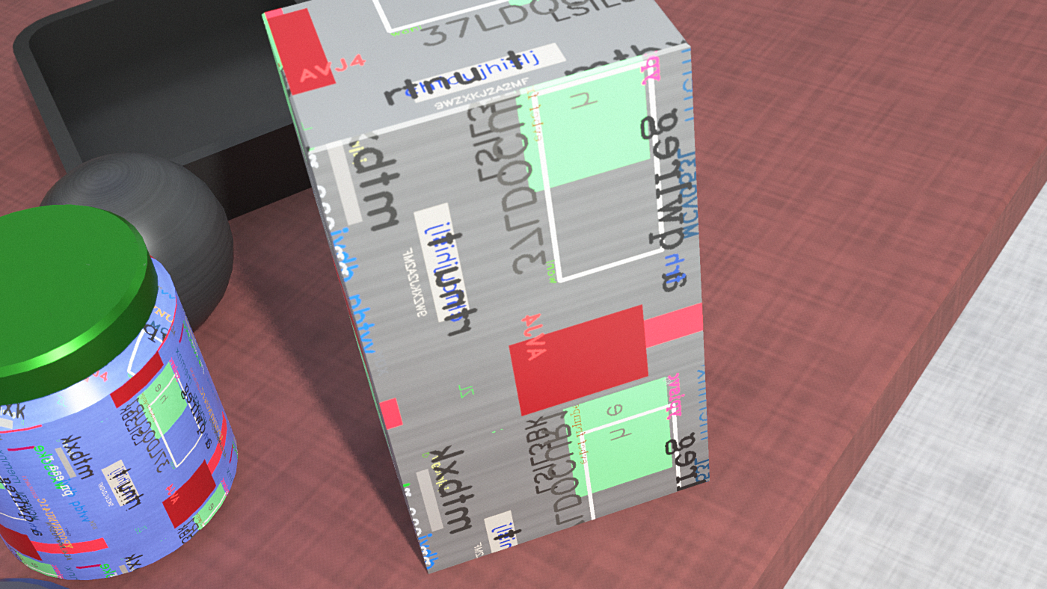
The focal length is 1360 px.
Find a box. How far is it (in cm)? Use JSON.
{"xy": [511, 250], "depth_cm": 35.6}
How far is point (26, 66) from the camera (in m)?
0.625
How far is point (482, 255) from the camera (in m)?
0.354
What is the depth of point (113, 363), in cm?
39.8
